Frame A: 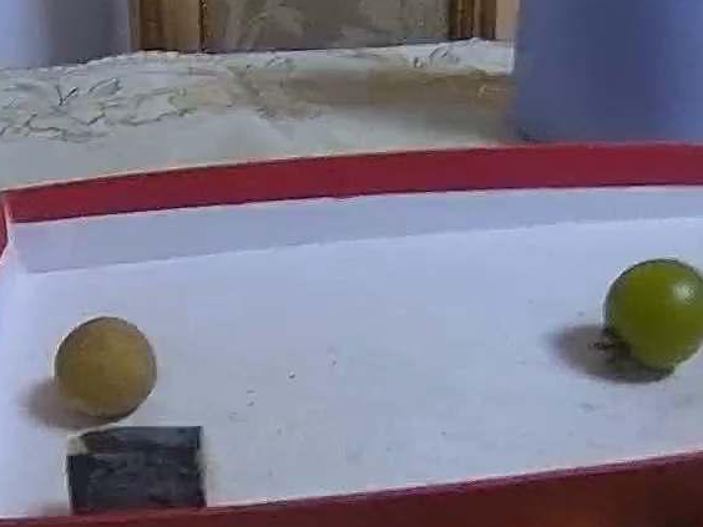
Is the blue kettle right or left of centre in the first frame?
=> Right
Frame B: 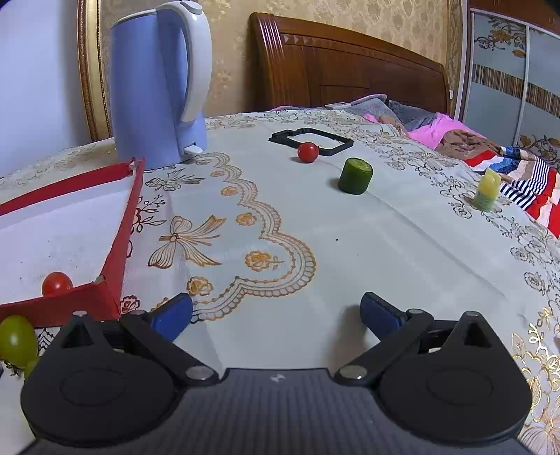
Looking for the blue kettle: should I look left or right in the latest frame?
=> Left
